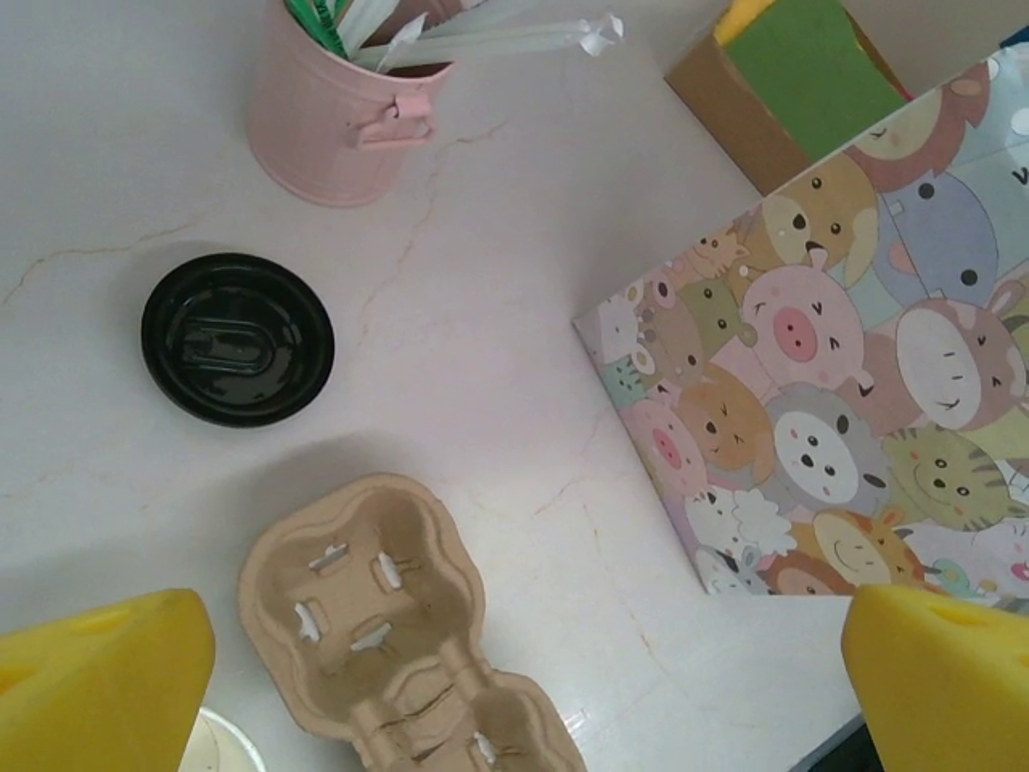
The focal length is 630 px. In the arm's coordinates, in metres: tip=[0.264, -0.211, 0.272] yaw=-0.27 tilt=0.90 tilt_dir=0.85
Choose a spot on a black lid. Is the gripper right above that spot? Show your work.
Black lid: pixel (237, 333)
Where the gripper would land: (287, 611)
Gap right in the picture ≈ -0.036 m
Gap up in the picture ≈ 0.135 m
Picture right, in the arm's axes = (cos(yaw), sin(yaw)) = (cos(-0.27), sin(-0.27)) = (0.964, -0.267)
Picture up, in the arm's axes = (-sin(yaw), cos(yaw)) = (0.267, 0.964)
Move = gap right * picture right + gap up * picture up = -0.036 * (0.964, -0.267) + 0.135 * (0.267, 0.964) = (0.001, 0.140) m
Goal = tip + move = (0.264, -0.211) + (0.001, 0.140) = (0.265, -0.071) m
Length of the move = sqrt(0.001^2 + 0.140^2) = 0.140 m
Lined up (within 0.02 m)? 0.140 >= 0.02, so no
